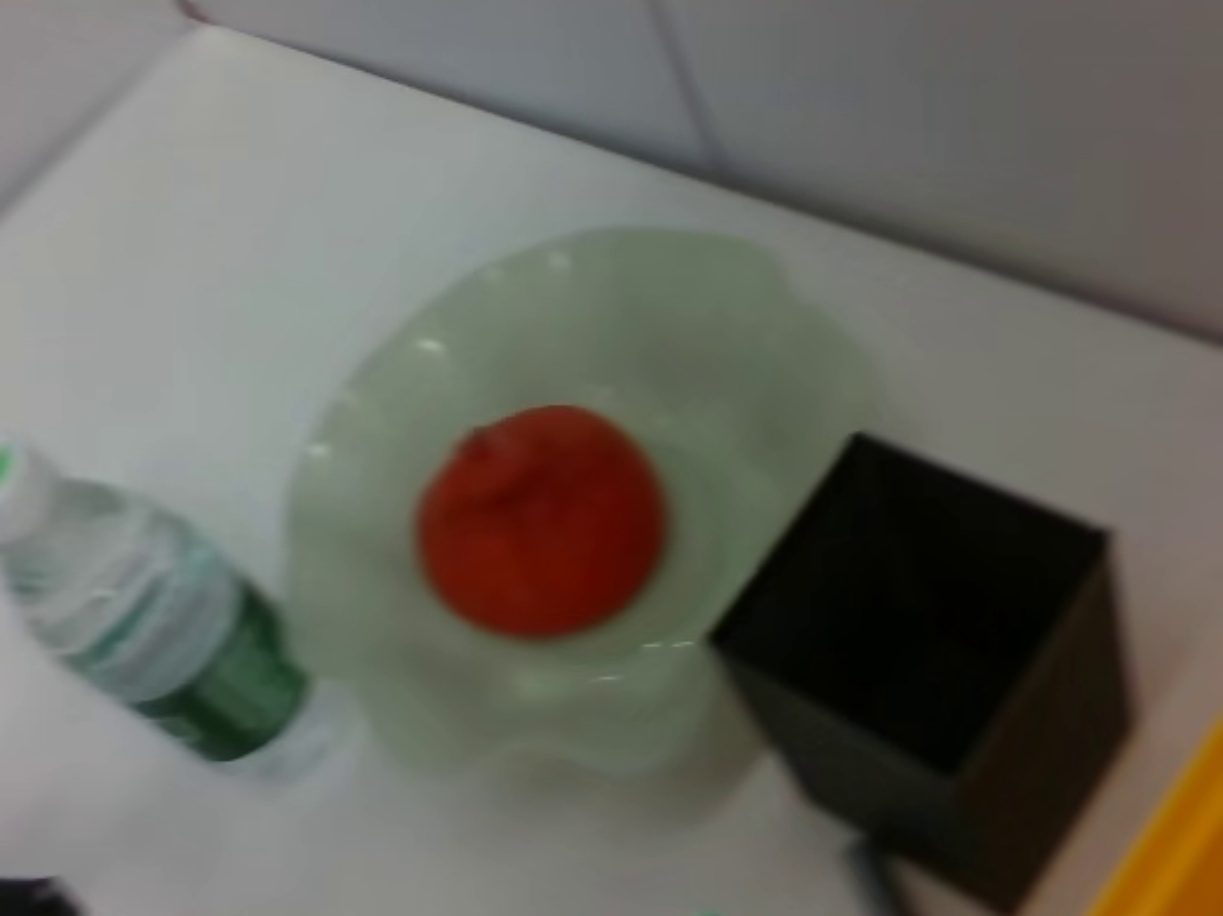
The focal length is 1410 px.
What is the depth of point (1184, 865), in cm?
28.5
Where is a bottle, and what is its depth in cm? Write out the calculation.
Location: (134, 610)
Edge pixels: (78, 676), (183, 521)
Apparent span = sqrt((183 - 78)**2 + (676 - 521)**2) = 187 px
Physical span ~ 6.0 cm
Distance from the camera = focal length * physical span / apparent span = 1410 * 6.0 / 187 = 45.2 cm
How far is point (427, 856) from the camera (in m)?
0.48
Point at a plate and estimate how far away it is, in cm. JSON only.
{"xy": [755, 361], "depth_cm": 50.5}
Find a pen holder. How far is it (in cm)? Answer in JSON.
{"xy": [943, 659], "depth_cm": 44.5}
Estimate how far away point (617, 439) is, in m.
0.50
